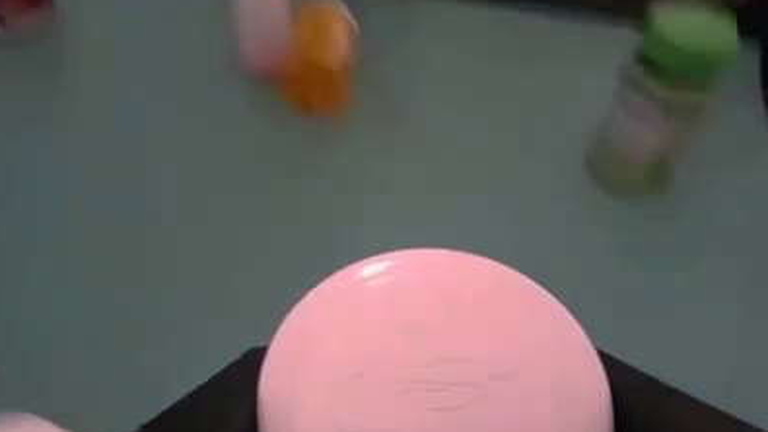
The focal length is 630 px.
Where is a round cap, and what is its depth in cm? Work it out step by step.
Position in the image: (438, 423)
Edges: (261, 431), (611, 431)
Apparent span = 611 - 261 = 350 px
True span: about 4.7 cm
Depth = focal length * true span / apparent span = 630 * 4.7 / 350 = 8.5 cm
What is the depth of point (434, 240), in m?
0.342
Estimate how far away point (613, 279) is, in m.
0.332
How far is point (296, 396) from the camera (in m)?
0.088
